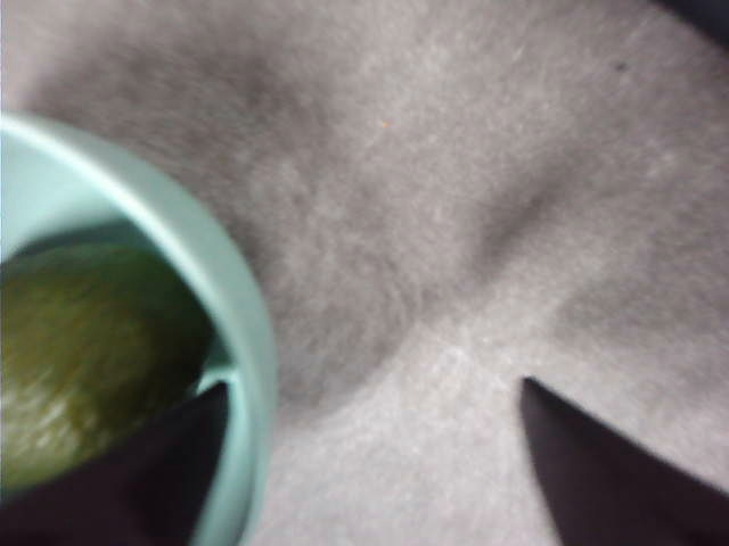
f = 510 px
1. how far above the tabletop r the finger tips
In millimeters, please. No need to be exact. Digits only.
26
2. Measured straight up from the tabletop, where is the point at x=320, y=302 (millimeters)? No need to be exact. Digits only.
0
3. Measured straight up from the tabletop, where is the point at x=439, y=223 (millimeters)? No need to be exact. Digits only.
0
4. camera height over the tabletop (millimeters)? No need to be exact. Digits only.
135
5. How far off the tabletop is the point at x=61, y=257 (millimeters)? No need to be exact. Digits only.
31
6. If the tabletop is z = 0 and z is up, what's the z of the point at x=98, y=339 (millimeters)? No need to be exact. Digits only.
45
